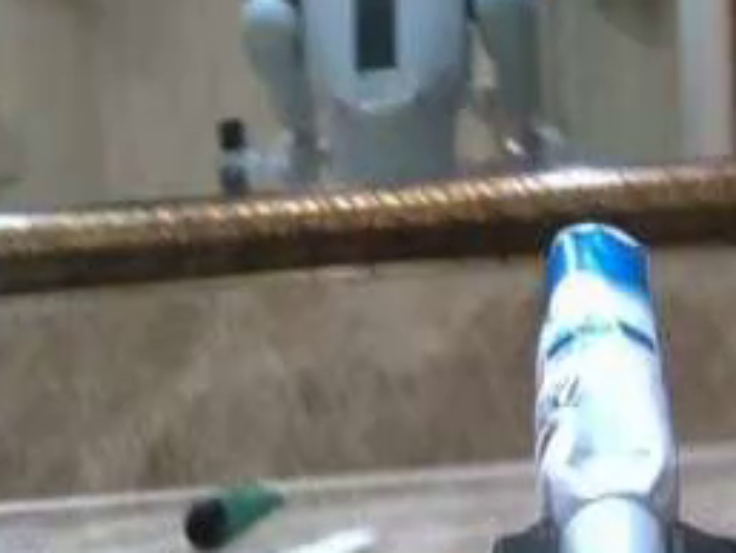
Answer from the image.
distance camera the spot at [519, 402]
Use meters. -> 0.757m.
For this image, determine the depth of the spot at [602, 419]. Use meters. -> 0.224m.
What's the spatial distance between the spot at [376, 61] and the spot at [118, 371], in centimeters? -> 86.0cm.
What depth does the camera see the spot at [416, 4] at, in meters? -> 1.580m.
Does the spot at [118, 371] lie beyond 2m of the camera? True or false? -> False.
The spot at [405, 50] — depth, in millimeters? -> 1575mm.
